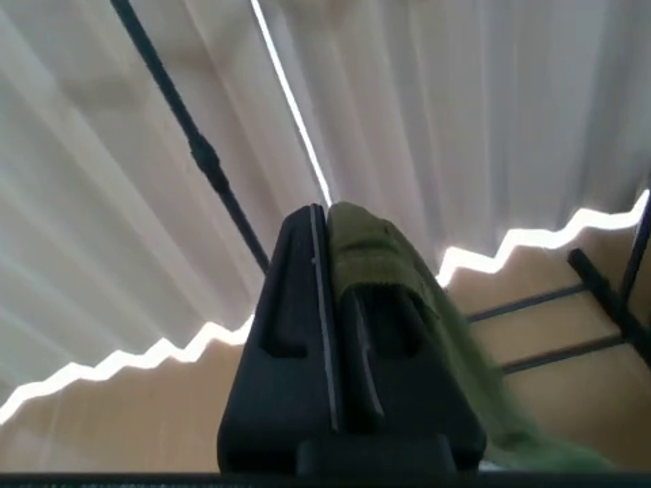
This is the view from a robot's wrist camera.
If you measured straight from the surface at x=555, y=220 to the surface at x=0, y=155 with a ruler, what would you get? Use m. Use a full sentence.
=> The distance of the surface at x=555, y=220 from the surface at x=0, y=155 is about 1.35 meters.
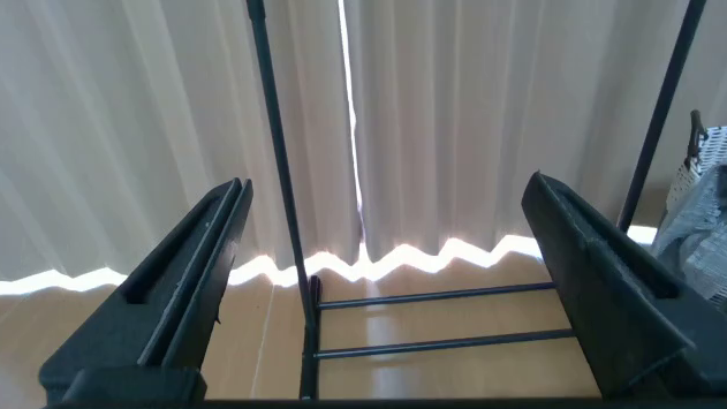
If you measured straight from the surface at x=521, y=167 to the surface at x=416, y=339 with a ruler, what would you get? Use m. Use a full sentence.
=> The distance of the surface at x=521, y=167 from the surface at x=416, y=339 is about 0.54 meters.
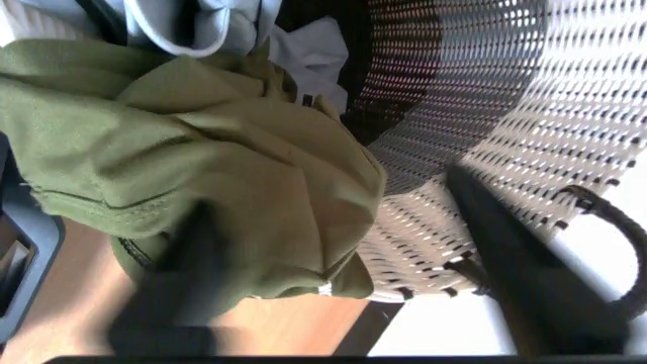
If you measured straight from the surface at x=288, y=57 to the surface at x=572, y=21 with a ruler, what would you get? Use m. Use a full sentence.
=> The distance of the surface at x=288, y=57 from the surface at x=572, y=21 is about 0.36 meters.
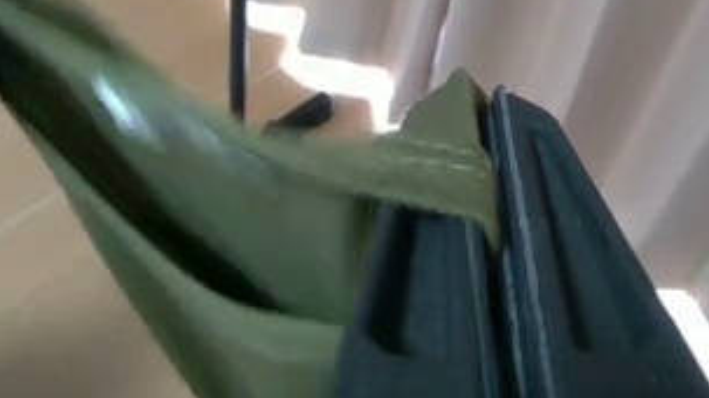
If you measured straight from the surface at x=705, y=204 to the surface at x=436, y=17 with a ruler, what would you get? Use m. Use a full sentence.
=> The distance of the surface at x=705, y=204 from the surface at x=436, y=17 is about 0.44 meters.
